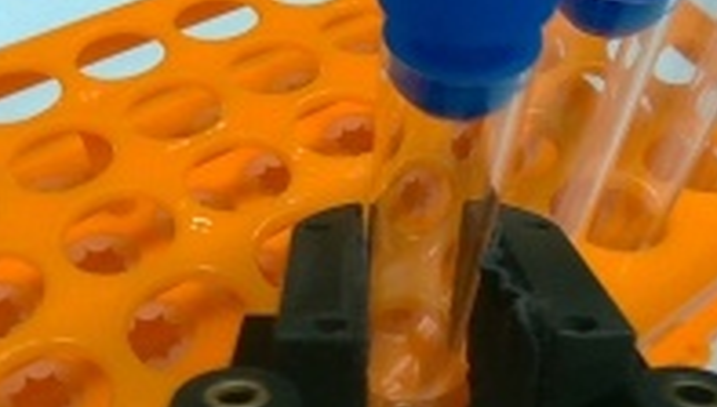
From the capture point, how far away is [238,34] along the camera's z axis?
180mm

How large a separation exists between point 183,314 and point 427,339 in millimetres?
48

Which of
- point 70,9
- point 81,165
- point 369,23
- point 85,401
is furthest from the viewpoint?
point 70,9

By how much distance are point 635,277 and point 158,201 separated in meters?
0.08

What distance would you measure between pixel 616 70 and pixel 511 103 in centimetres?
1.9

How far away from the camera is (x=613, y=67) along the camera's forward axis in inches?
3.02

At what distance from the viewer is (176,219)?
0.13 meters

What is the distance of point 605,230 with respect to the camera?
128 mm

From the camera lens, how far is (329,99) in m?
0.15

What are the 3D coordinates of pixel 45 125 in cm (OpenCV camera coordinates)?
(-5.8, -1.4, 14.6)

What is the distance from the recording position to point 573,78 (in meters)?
0.08

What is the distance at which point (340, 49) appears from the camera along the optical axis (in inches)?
6.60

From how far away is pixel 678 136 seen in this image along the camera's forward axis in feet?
0.38

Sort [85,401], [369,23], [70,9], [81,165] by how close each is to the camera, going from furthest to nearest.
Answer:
[70,9] → [369,23] → [81,165] → [85,401]

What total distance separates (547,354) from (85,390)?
0.07 meters

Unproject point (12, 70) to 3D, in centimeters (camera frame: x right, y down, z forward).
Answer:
(-6.9, -2.6, 15.8)

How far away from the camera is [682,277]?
0.408 feet

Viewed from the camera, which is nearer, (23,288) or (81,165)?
(23,288)

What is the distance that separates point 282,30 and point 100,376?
88 millimetres

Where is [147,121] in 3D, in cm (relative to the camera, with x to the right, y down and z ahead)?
(-4.0, -1.5, 15.1)

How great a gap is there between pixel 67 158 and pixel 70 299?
0.122 ft

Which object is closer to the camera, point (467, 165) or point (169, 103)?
point (467, 165)
